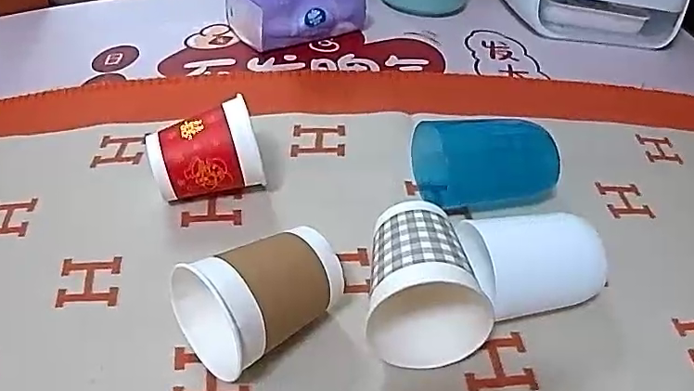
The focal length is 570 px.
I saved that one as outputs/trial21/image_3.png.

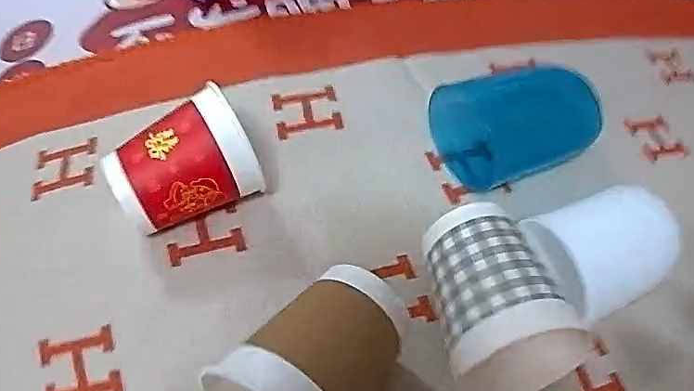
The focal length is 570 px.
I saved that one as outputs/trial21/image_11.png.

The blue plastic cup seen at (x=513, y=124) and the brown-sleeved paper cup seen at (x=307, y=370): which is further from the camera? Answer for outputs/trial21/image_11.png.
blue plastic cup

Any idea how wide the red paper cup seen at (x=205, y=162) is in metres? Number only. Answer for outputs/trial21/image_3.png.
0.078

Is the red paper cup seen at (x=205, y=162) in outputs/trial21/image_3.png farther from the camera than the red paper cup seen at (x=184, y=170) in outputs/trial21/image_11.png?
yes

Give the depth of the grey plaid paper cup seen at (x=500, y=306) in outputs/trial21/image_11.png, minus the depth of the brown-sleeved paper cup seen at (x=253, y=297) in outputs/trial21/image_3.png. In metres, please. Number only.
-0.050

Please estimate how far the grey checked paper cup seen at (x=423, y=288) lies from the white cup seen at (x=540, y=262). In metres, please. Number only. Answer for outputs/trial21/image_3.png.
0.086

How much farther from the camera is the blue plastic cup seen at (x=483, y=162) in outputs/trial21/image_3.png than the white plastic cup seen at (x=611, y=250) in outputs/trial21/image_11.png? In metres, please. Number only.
0.123

